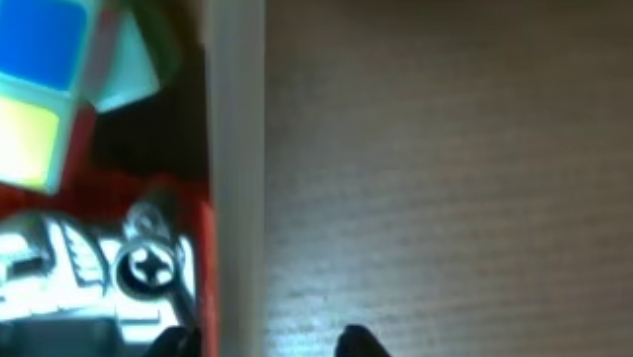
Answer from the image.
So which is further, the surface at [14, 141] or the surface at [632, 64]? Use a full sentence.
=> Depth comparison of the surface at [14, 141] and the surface at [632, 64]: the farther is the surface at [632, 64].
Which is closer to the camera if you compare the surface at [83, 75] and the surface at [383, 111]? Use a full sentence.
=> From the camera's viewpoint, the closer of the surface at [83, 75] and the surface at [383, 111] is the surface at [83, 75].
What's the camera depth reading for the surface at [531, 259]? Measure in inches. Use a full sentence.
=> The z-distance from the camera to the surface at [531, 259] is 7.1 inches.
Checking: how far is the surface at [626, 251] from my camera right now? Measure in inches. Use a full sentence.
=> Looking through the camera, the surface at [626, 251] is about 7.2 inches away.
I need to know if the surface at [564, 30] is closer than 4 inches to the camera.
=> nope
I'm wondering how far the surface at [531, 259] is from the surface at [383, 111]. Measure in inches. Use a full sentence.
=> distance from the surface at [383, 111] to the surface at [531, 259] is roughly 2.3 inches
